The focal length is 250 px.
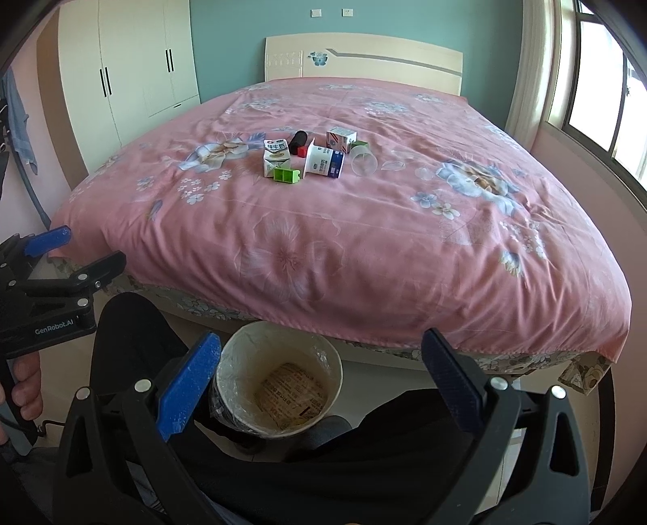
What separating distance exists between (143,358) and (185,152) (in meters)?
0.532

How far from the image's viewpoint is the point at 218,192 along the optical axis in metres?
0.386

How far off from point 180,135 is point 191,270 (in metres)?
0.656

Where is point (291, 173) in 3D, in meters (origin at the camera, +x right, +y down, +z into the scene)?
(-0.048, -0.150, 0.389)

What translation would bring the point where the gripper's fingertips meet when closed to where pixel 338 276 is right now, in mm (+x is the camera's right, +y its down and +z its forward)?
(22, -21, 197)

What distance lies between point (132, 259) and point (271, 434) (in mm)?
416

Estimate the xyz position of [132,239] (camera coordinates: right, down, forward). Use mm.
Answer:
(-352, -47, 365)

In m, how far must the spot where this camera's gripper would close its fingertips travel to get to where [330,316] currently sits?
0.241

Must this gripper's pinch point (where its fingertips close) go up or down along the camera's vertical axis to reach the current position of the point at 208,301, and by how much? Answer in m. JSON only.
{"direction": "down", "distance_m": 0.029}

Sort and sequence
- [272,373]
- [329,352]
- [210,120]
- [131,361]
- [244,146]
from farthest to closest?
[210,120] → [272,373] → [244,146] → [329,352] → [131,361]

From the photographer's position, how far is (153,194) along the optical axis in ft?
1.384

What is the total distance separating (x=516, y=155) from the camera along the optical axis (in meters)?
0.627

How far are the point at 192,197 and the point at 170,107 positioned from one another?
2369 millimetres

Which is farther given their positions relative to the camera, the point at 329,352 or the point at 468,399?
the point at 329,352

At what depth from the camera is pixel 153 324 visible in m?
0.365

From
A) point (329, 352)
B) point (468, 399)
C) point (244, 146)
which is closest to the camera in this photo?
point (468, 399)

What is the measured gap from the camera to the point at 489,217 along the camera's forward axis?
343mm

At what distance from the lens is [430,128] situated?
27.63 inches

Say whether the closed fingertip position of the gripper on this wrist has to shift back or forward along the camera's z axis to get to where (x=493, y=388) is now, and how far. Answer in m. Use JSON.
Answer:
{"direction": "back", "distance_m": 0.070}

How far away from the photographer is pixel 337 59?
160.7 cm

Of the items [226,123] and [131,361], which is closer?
[131,361]

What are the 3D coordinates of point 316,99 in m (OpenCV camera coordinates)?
(-0.023, -0.795, 1.006)

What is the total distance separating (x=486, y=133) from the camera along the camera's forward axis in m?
0.788

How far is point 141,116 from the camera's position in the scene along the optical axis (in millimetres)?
1467

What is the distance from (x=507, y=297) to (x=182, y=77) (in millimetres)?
2990

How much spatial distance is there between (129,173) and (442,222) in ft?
2.555

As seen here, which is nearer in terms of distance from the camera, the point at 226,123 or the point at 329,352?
the point at 329,352
